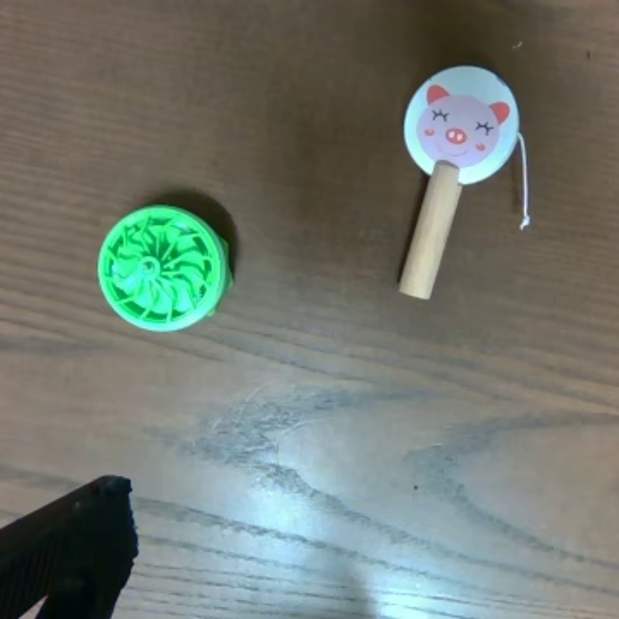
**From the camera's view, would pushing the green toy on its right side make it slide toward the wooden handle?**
no

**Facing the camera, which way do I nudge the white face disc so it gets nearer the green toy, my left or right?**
right

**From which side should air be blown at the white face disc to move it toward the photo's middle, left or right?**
right

